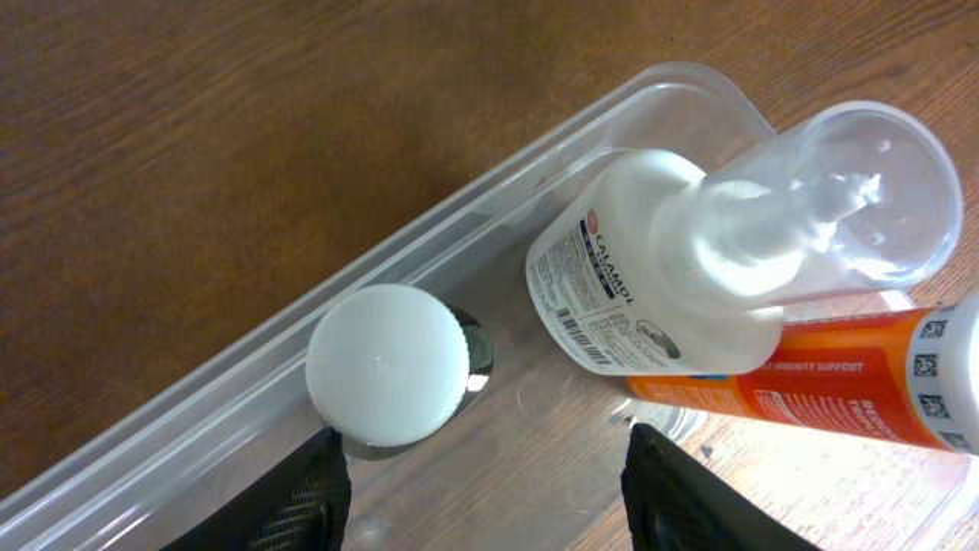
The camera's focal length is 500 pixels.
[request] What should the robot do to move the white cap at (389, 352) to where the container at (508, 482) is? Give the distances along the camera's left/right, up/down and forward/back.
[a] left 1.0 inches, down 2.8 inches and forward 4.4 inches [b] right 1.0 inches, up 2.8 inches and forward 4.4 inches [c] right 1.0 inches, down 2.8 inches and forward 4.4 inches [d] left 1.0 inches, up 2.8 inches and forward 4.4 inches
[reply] [c] right 1.0 inches, down 2.8 inches and forward 4.4 inches
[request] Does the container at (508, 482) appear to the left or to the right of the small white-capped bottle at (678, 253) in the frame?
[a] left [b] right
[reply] [a] left
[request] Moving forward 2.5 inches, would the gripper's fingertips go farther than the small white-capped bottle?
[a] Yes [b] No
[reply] [a] Yes
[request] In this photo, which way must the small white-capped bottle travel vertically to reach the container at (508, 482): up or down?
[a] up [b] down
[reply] [b] down
